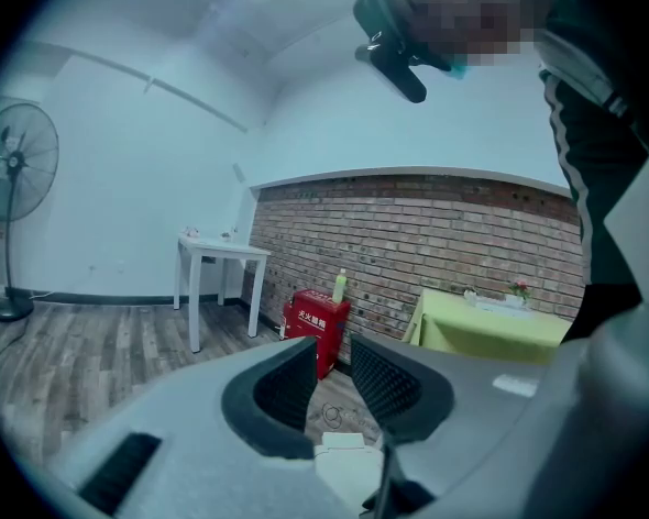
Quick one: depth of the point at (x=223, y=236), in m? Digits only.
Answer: 1.36
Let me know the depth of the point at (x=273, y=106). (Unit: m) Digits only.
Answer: 1.68
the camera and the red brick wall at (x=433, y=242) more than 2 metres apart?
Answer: No.
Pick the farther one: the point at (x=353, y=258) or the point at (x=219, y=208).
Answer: point at (x=219, y=208)
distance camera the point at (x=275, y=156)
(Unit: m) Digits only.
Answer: 1.48
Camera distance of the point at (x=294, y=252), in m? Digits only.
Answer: 1.41
